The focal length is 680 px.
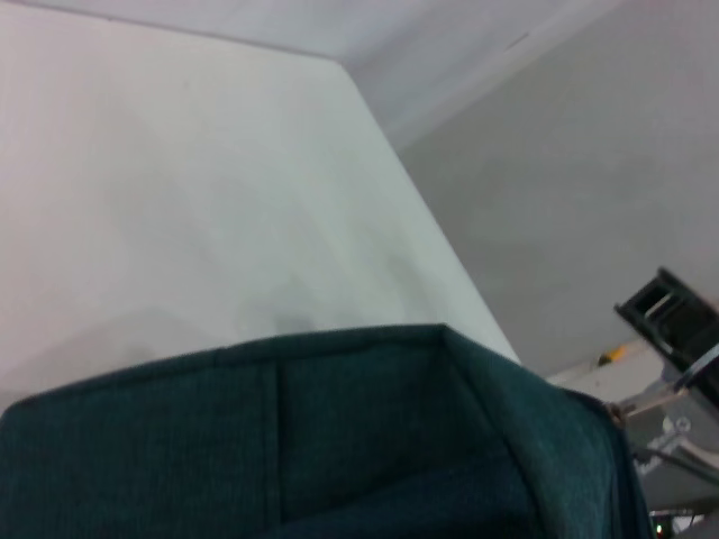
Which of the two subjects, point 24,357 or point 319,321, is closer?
point 24,357

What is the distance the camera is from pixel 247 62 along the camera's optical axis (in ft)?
1.930

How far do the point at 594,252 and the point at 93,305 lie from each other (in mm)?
1257

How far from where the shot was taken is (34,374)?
0.942 ft

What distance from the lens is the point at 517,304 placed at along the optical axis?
151.1 cm

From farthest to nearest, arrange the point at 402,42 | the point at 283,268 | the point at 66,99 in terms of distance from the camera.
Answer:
the point at 402,42, the point at 283,268, the point at 66,99

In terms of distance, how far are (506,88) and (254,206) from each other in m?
0.980

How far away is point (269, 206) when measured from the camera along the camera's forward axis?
0.505 meters

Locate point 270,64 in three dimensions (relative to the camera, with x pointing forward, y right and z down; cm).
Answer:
(62.3, -7.4, -18.8)

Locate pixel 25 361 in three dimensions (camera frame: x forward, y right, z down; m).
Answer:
(0.287, -0.136, 0.037)

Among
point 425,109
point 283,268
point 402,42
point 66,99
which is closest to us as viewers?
point 66,99

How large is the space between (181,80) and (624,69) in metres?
1.031

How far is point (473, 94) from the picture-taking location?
129.4 centimetres

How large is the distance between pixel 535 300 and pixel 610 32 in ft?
1.831

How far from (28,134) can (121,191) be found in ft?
0.182

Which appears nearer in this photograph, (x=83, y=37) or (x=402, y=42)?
(x=83, y=37)

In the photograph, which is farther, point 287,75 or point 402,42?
point 402,42

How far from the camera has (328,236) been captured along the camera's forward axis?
1.836 feet

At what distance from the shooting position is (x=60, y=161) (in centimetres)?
35.6

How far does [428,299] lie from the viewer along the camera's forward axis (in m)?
0.669

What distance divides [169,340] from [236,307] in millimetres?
65

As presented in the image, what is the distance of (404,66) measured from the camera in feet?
2.940

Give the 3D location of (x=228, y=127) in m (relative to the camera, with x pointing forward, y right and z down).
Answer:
(0.511, -0.092, -0.108)
